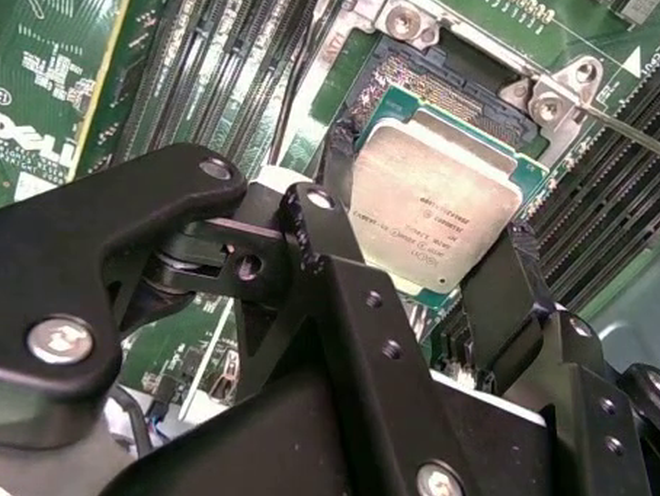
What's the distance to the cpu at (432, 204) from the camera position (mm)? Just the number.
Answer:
142
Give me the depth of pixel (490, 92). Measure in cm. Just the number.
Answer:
15.6
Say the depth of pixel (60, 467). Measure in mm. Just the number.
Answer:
62
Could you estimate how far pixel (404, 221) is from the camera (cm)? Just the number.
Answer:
14.6
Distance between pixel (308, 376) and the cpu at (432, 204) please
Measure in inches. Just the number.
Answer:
3.0
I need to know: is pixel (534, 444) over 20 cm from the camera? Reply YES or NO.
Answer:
NO
